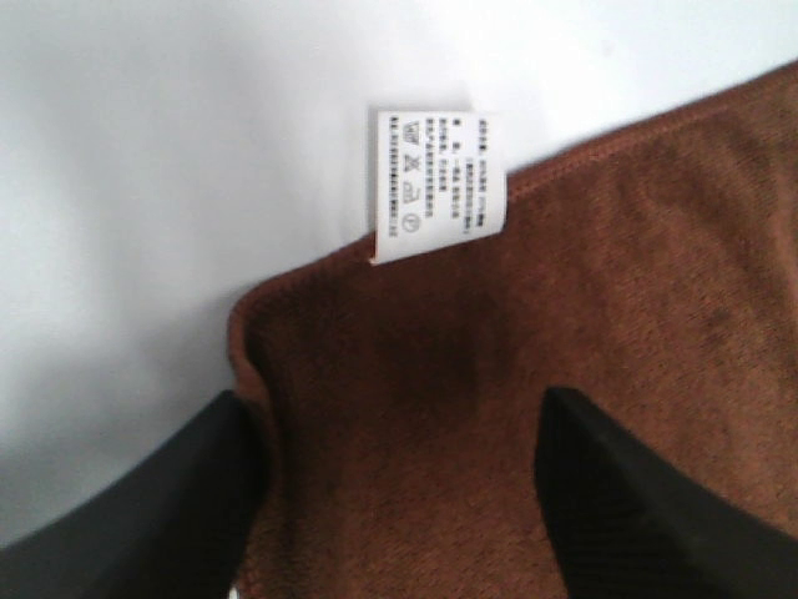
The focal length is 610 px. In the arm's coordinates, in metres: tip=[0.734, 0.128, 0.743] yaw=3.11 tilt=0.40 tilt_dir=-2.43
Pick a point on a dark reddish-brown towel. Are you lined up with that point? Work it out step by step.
Dark reddish-brown towel: at (636, 283)
Going straight down, the gripper lands at: (376, 412)
Offset right in the image: about 0.067 m
Offset up in the image: about 0.026 m
Image right, in the arm's axes = (cos(yaw), sin(yaw)) = (cos(3.11), sin(3.11)) = (-1.000, 0.032)
Image up, in the arm's axes = (-sin(yaw), cos(yaw)) = (-0.032, -1.000)
Move = offset right * image right + offset up * image up = 0.067 * (-1.000, 0.032) + 0.026 * (-0.032, -1.000) = (-0.068, -0.024) m
Goal = tip + move = (0.734, 0.128) + (-0.068, -0.024) = (0.666, 0.104) m
Length of the move = sqrt((-0.068)^2 + (-0.024)^2) = 0.072 m
Lined up (within 0.02 m)? 0.072 >= 0.02, so no
